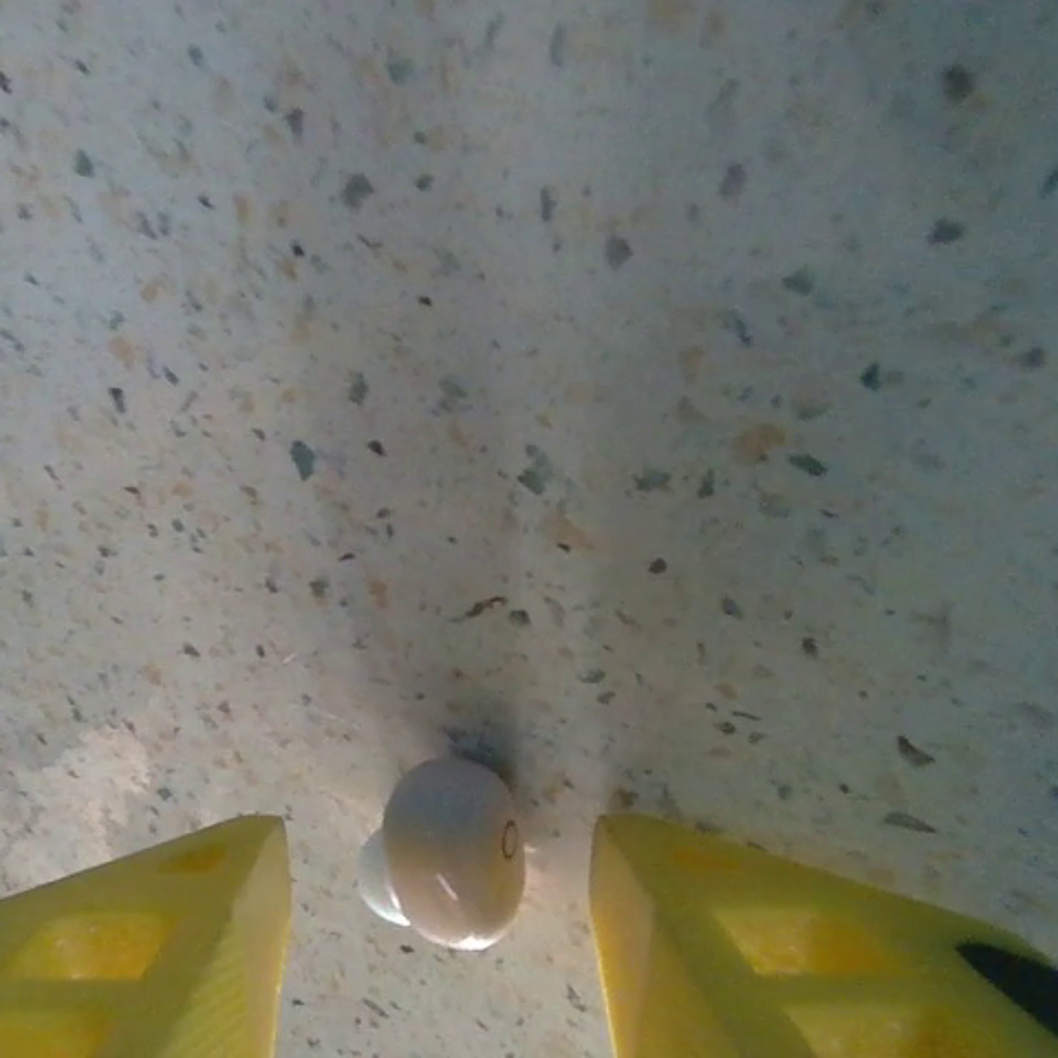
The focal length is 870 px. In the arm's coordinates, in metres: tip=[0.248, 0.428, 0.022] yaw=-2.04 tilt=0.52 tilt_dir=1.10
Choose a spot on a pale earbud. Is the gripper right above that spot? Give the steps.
Pale earbud: pixel (446, 858)
Where the gripper would land: (439, 858)
Gap right in the image ≈ 0.001 m
Gap up in the image ≈ 0.002 m
Image right, in the arm's axes = (cos(yaw), sin(yaw)) = (cos(-2.04), sin(-2.04)) = (-0.452, -0.892)
Image up, in the arm's axes = (-sin(yaw), cos(yaw)) = (0.892, -0.452)
Move = gap right × image right + gap up × image up = 0.001 × (-0.452, -0.892) + 0.002 × (0.892, -0.452) = (0.001, -0.002) m
Goal = tip + move = (0.248, 0.428) + (0.001, -0.002) = (0.249, 0.426) m
Length of the move = √(0.001² + (-0.002)²) = 0.002 m
Lined up (within 0.02 m)? 0.002 < 0.02, so yes
